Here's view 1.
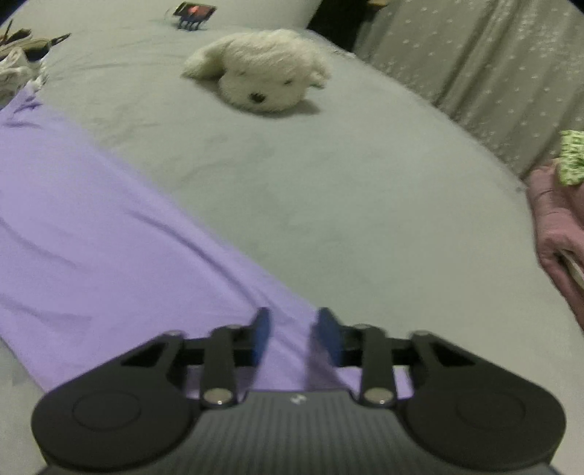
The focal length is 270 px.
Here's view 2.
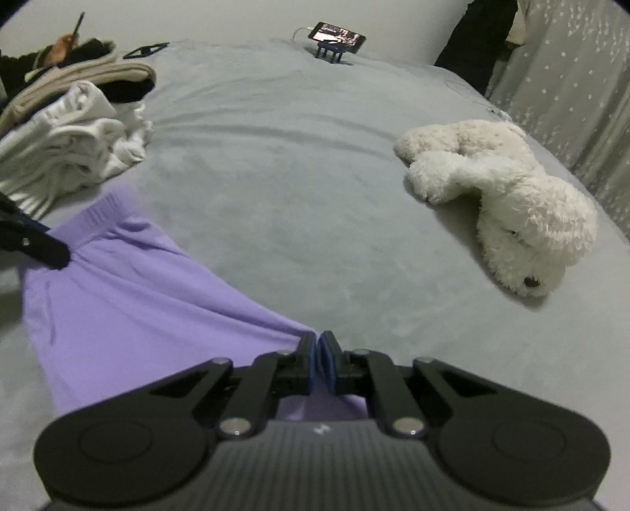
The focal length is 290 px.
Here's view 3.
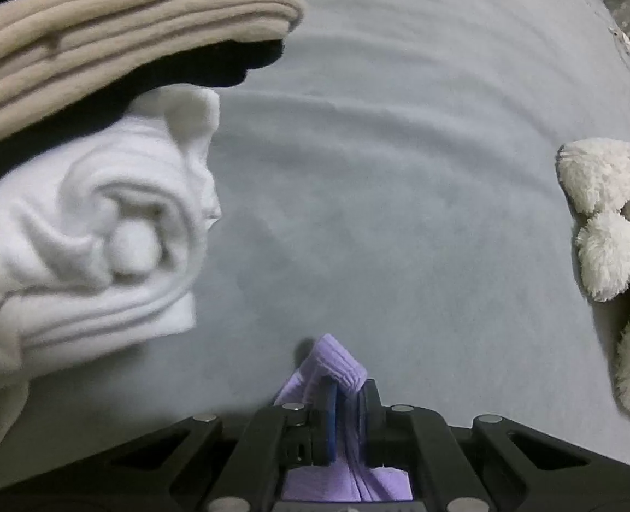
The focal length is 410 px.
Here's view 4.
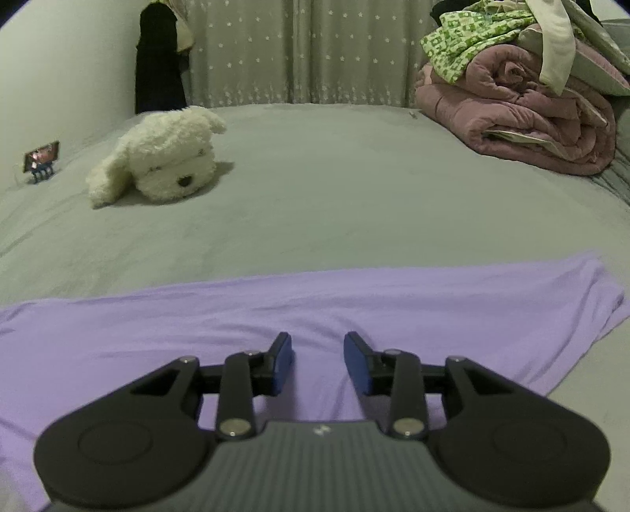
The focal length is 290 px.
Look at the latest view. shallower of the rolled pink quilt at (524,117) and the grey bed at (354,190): grey bed
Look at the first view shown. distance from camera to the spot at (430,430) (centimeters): 4.0
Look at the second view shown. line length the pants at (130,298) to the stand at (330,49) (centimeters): 86.1
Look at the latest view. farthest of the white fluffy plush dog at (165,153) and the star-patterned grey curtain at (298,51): star-patterned grey curtain
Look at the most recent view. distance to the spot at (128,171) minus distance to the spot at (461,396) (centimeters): 27.8
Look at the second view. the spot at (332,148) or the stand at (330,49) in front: spot at (332,148)
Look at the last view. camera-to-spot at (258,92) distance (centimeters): 195.9
